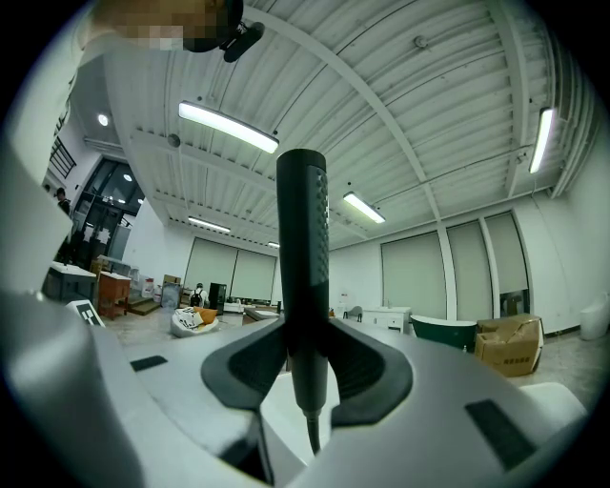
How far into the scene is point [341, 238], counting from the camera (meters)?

4.8 meters

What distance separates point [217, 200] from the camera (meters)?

3.0 meters

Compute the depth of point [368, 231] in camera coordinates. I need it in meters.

4.0 meters

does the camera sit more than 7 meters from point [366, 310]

no

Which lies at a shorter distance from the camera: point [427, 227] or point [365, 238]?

point [427, 227]

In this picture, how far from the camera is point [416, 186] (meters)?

1.9 meters

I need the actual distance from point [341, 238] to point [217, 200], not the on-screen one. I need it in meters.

3.8 meters

